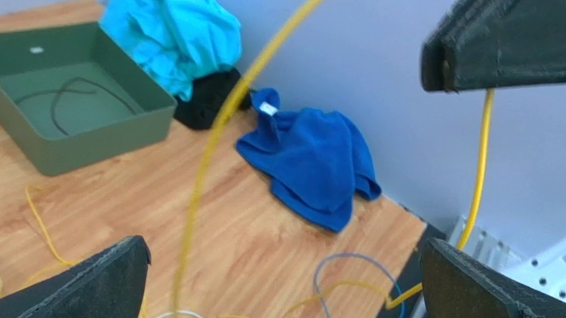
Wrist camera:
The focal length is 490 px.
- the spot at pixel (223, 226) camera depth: 0.594 m
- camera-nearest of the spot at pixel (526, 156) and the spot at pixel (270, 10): the spot at pixel (526, 156)
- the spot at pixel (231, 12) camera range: 0.830 m
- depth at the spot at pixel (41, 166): 0.553 m
